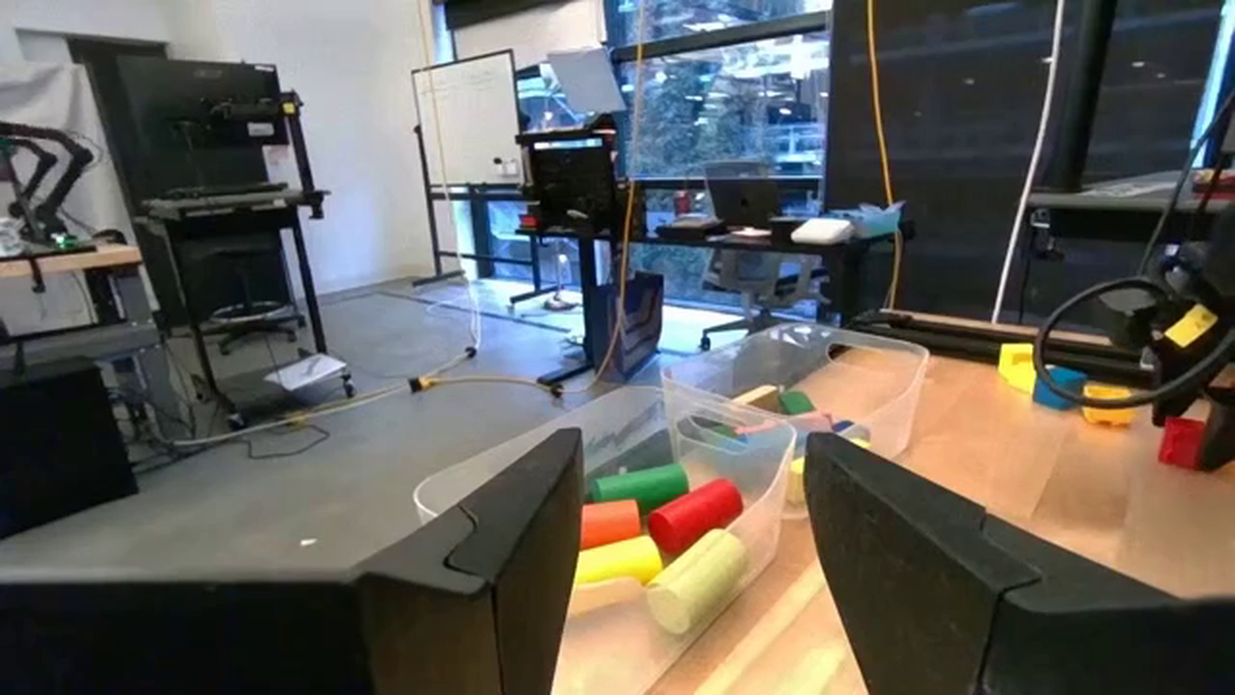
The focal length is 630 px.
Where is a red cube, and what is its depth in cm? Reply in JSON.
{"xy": [1185, 431], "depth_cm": 46.1}
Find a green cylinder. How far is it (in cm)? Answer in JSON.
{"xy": [653, 485], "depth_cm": 41.1}
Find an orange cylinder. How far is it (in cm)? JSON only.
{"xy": [610, 518], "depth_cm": 37.8}
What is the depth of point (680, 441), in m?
0.44
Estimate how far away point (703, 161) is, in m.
3.57
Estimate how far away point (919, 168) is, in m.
2.81
